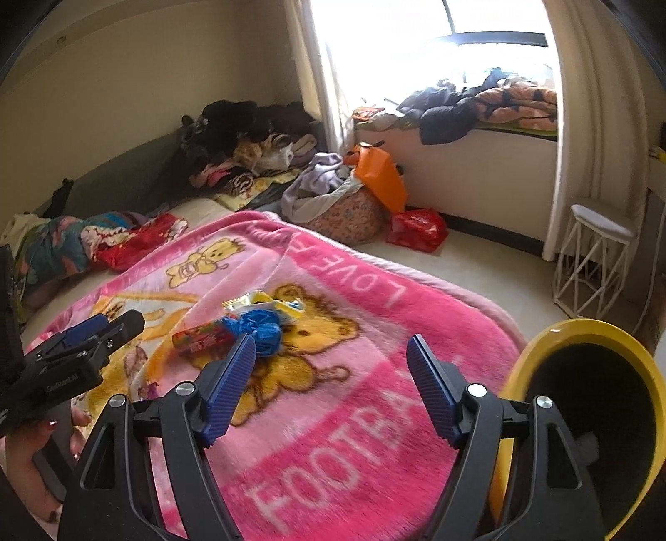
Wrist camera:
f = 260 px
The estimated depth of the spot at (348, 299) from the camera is 14 in.
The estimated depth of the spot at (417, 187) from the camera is 60 in.
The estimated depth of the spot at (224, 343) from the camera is 12 in.
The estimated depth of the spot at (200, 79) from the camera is 65 in.
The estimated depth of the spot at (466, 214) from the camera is 54 in.
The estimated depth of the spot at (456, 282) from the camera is 43 in.
